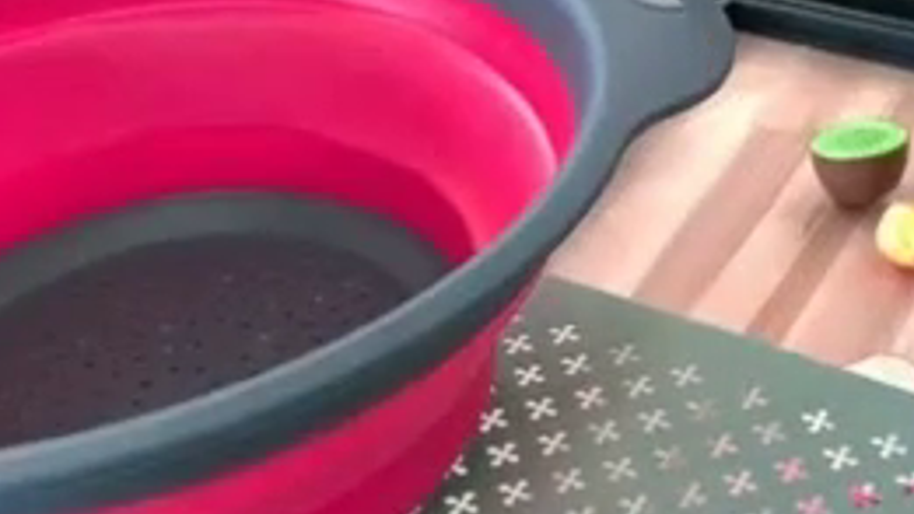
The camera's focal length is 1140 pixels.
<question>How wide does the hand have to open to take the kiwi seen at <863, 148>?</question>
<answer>4.4 centimeters</answer>
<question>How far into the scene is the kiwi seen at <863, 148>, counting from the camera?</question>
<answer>55.0 centimeters</answer>
